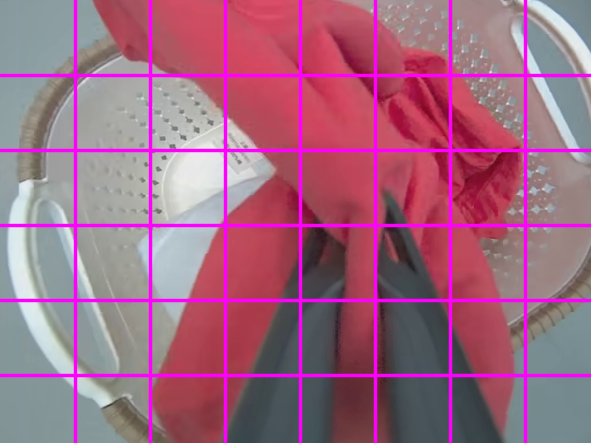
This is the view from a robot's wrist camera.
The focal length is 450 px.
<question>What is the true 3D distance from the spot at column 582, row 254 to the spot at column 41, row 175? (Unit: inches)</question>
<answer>11.3 inches</answer>
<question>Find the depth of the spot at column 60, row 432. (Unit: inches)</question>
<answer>15.6 inches</answer>
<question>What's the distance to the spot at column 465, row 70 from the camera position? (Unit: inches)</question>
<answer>11.2 inches</answer>
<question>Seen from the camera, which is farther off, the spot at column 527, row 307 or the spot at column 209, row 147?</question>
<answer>the spot at column 209, row 147</answer>
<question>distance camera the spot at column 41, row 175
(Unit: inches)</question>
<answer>9.7 inches</answer>
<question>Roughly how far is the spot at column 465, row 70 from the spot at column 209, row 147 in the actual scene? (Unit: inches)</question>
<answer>8.2 inches</answer>
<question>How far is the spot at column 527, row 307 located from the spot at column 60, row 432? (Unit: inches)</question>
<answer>14.6 inches</answer>
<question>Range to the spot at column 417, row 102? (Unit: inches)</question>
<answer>10.0 inches</answer>
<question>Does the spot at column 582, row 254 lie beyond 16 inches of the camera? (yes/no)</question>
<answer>no</answer>
